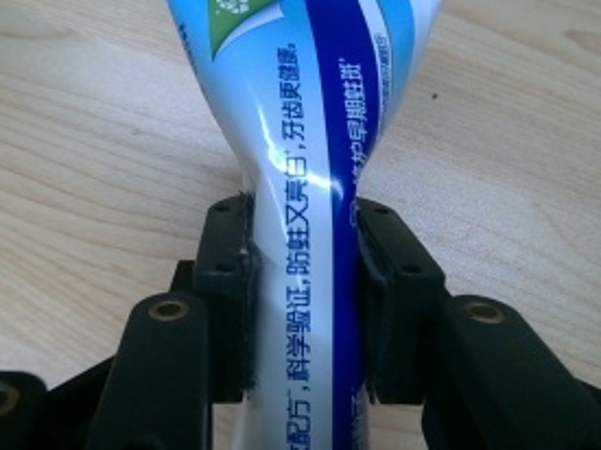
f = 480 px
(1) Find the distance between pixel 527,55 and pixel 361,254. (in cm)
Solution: About 11.6 cm
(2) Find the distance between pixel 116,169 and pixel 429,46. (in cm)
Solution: About 10.9 cm
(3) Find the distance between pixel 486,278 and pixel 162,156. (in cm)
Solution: About 10.4 cm
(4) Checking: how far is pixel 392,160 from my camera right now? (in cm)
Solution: About 15.0 cm
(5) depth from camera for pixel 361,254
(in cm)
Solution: About 8.8 cm
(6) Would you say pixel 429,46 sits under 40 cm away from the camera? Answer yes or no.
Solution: Yes
